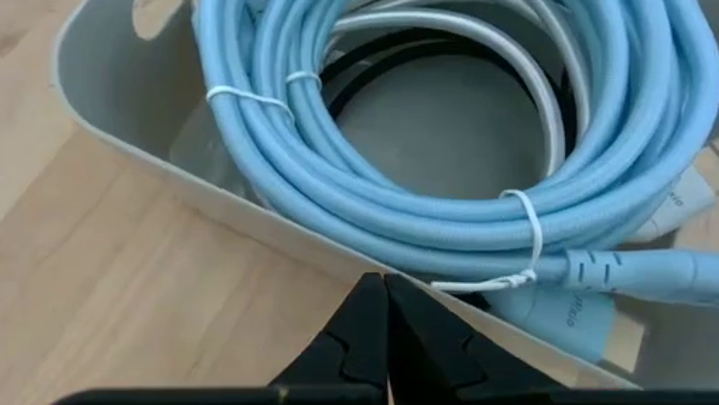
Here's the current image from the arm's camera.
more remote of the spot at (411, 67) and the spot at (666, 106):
the spot at (411, 67)
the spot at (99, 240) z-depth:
18.1cm
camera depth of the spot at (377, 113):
21.2cm
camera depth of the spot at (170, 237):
18.6cm
